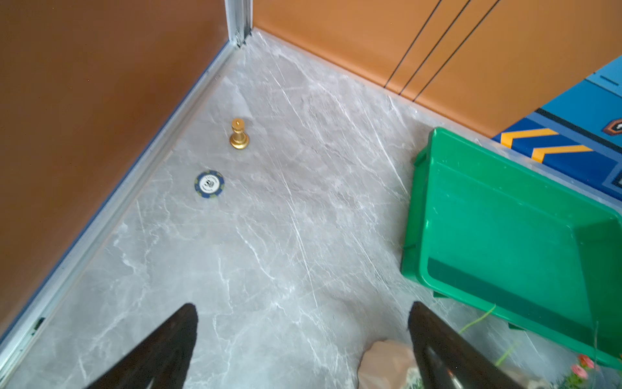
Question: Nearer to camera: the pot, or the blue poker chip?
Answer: the pot

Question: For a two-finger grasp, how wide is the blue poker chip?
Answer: approximately 4.1cm

